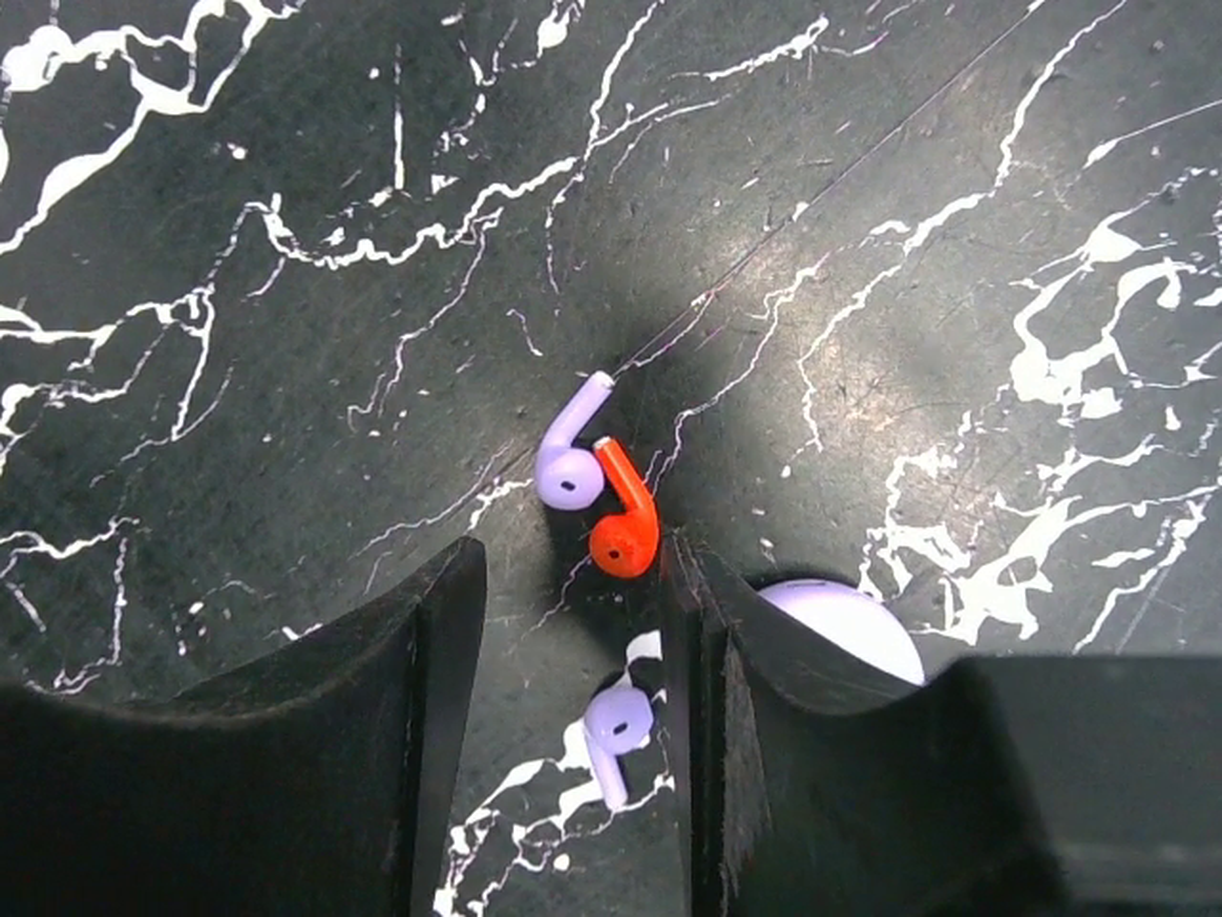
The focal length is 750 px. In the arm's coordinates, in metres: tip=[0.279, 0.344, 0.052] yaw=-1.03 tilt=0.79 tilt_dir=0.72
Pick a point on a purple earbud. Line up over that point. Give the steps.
Purple earbud: pixel (568, 455)
Spot straight below the gripper: (595, 525)
Gap right in the image: about -0.005 m
Gap up in the image: about 0.016 m
Image right, in the arm's axes = (cos(yaw), sin(yaw)) = (cos(-1.03), sin(-1.03)) = (0.515, -0.857)
Image up, in the arm's axes = (-sin(yaw), cos(yaw)) = (0.857, 0.515)
Move = gap right * image right + gap up * image up = -0.005 * (0.515, -0.857) + 0.016 * (0.857, 0.515) = (0.011, 0.013) m
Target = tip + move = (0.279, 0.344) + (0.011, 0.013) = (0.290, 0.357) m
Distance to move = sqrt(0.011^2 + 0.013^2) = 0.017 m
Lined up before the move (within 0.02 m)? 0.017 < 0.02, so yes
